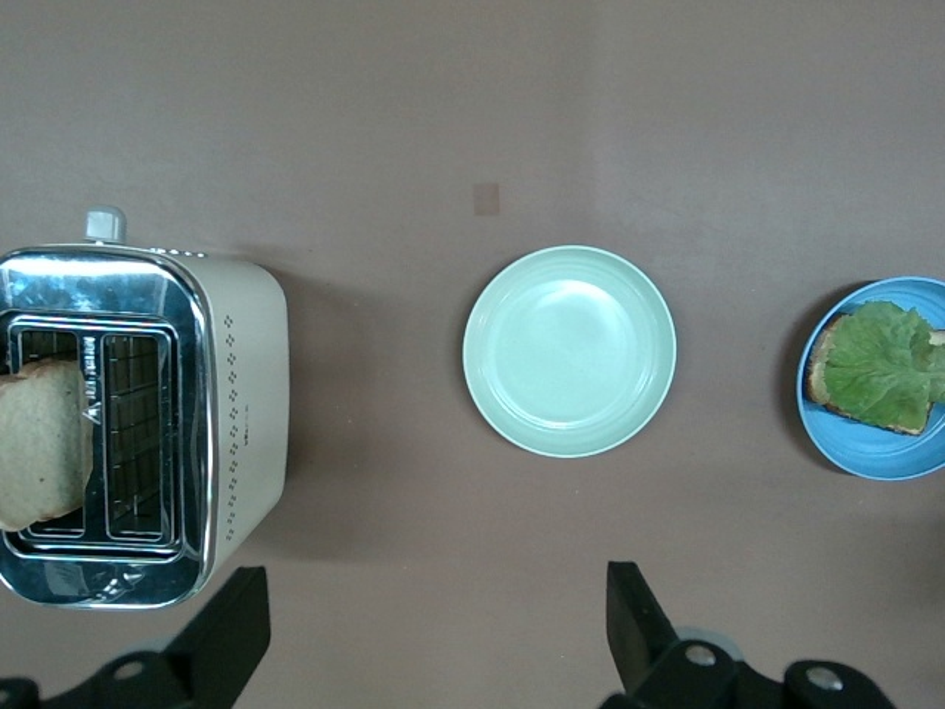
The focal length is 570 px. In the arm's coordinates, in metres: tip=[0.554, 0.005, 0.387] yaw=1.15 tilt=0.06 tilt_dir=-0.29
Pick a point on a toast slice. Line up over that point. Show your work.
Toast slice: at (45, 427)
Spot straight below the gripper: (463, 370)
Error right in the picture ≈ -0.268 m
Error up in the picture ≈ -0.005 m
Picture right, in the arm's axes = (cos(yaw), sin(yaw)) = (cos(1.15), sin(1.15)) = (0.408, 0.913)
Picture up, in the arm's axes = (-sin(yaw), cos(yaw)) = (-0.913, 0.408)
Move = error right × picture right + error up × picture up = -0.268 × (0.408, 0.913) + (-0.005) × (-0.913, 0.408) = (-0.105, -0.247) m
New position = tip + move = (0.554, 0.005) + (-0.105, -0.247) = (0.449, -0.242) m
Distance to move = √((-0.105)² + (-0.247)²) = 0.268 m
Lined up before moving (within 0.02 m)? 0.268 ≥ 0.02, so no
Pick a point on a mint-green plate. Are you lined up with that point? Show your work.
Mint-green plate: at (569, 346)
Spot straight below the gripper: (463, 370)
Error right in the picture ≈ 0.101 m
Error up in the picture ≈ 0.019 m
Picture right, in the arm's axes = (cos(yaw), sin(yaw)) = (cos(1.15), sin(1.15)) = (0.408, 0.913)
Picture up, in the arm's axes = (-sin(yaw), cos(yaw)) = (-0.913, 0.408)
Move = error right × picture right + error up × picture up = 0.101 × (0.408, 0.913) + 0.019 × (-0.913, 0.408) = (0.024, 0.100) m
New position = tip + move = (0.554, 0.005) + (0.024, 0.100) = (0.578, 0.105) m
Distance to move = √(0.024² + 0.100²) = 0.103 m
Lined up (within 0.02 m)? 0.103 ≥ 0.02, so no
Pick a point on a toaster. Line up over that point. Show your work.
Toaster: at (174, 336)
Spot straight below the gripper: (463, 370)
Error right in the picture ≈ -0.183 m
Error up in the picture ≈ 0.052 m
Picture right, in the arm's axes = (cos(yaw), sin(yaw)) = (cos(1.15), sin(1.15)) = (0.408, 0.913)
Picture up, in the arm's axes = (-sin(yaw), cos(yaw)) = (-0.913, 0.408)
Move = error right × picture right + error up × picture up = -0.183 × (0.408, 0.913) + 0.052 × (-0.913, 0.408) = (-0.122, -0.146) m
New position = tip + move = (0.554, 0.005) + (-0.122, -0.146) = (0.432, -0.141) m
Distance to move = √((-0.122)² + (-0.146)²) = 0.190 m
Lined up before moving (within 0.02 m)? 0.190 ≥ 0.02, so no
